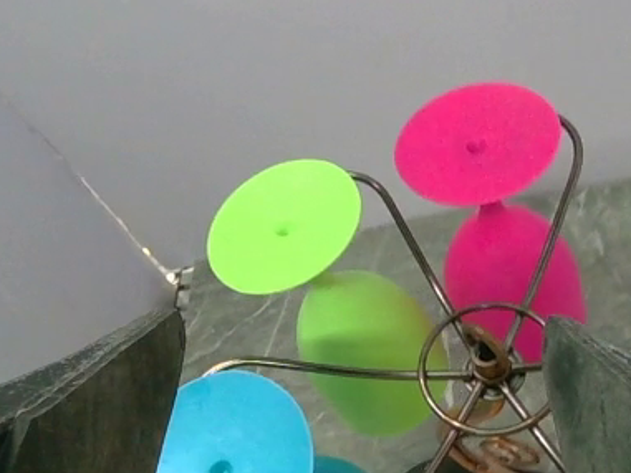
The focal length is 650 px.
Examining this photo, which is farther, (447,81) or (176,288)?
(176,288)

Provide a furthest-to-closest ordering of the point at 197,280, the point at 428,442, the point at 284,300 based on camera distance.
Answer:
1. the point at 197,280
2. the point at 284,300
3. the point at 428,442

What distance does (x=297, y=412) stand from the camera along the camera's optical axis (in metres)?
0.234

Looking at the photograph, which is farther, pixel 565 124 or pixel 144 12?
pixel 144 12

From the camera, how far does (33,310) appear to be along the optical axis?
0.555m

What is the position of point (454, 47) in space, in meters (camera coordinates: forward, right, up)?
(0.543, 0.118, 0.160)

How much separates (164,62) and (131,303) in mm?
270

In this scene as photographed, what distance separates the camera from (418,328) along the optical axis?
0.360 m

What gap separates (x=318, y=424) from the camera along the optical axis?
598 millimetres

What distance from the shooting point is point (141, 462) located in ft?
0.435

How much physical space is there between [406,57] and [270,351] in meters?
0.317

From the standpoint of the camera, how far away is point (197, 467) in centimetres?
23.7

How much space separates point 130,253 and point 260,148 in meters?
0.202

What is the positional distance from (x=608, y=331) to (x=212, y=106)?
1.345 ft

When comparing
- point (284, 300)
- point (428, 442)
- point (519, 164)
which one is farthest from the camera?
point (284, 300)

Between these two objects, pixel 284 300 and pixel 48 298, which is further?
pixel 284 300

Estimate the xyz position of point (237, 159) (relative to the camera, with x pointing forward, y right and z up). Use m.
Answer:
(0.647, -0.075, 0.075)

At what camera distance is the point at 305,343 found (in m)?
0.341

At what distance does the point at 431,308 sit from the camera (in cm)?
63.6

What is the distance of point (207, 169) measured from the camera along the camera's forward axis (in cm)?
65.7

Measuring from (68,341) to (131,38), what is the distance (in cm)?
26.7

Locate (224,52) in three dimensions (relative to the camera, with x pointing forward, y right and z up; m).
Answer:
(0.549, -0.075, 0.153)

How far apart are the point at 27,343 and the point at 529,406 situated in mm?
421
